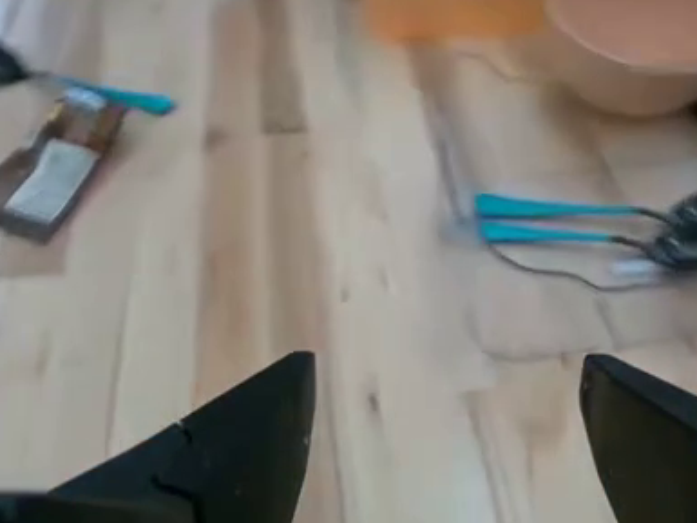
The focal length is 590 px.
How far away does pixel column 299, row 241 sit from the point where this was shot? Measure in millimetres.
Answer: Approximately 408 millimetres.
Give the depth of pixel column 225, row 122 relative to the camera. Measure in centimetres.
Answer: Roughly 48.1 centimetres.
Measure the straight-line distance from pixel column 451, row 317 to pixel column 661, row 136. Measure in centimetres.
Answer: I get 24.7 centimetres.
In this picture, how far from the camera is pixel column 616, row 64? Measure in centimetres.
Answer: 39.5 centimetres, roughly.
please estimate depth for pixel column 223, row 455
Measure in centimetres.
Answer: The camera is 6.7 centimetres from pixel column 223, row 455.
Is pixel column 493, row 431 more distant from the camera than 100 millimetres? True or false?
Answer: True
